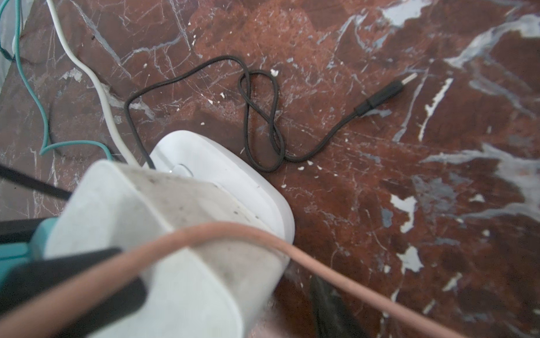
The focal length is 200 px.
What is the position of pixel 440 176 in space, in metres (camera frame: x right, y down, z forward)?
(0.081, 0.003, 0.099)

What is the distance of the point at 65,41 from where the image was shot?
9.90 inches

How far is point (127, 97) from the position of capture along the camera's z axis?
0.623 ft

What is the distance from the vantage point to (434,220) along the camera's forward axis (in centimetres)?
9.7

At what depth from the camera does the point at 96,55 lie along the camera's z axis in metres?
0.22

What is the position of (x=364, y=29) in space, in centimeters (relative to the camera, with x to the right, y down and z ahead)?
(5.6, -7.7, 12.0)

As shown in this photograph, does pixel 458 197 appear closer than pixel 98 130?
Yes

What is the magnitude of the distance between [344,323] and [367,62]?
121 mm

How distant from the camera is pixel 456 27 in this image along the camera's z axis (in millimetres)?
105

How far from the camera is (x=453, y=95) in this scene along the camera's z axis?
0.333 feet

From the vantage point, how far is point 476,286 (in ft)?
0.29

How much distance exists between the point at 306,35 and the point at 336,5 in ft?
0.08

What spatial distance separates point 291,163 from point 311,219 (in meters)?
0.03

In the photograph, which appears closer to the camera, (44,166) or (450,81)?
(450,81)

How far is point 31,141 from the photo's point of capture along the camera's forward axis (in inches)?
9.82

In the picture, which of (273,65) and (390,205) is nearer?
(390,205)
